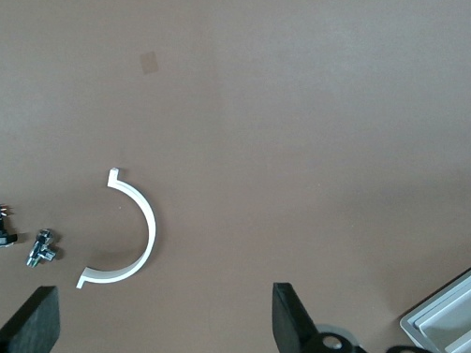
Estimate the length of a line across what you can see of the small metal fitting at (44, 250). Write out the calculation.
True size ≈ 3.8 cm
Edges: (32, 245), (56, 255)
Size in the image = √((56 - 32)² + (255 - 245)²) = 26 px
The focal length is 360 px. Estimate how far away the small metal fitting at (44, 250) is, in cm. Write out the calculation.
Distance = focal length · true size / size in the image = 360 · 3.8 / 26 = 52.6 cm
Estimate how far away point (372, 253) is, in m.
0.563
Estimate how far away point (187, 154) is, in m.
0.553
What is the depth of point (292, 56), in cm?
53.3
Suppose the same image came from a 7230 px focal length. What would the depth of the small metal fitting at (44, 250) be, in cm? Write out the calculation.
Distance = focal length · true size / size in the image = 7230 · 3.8 / 26 = 1056.7 cm
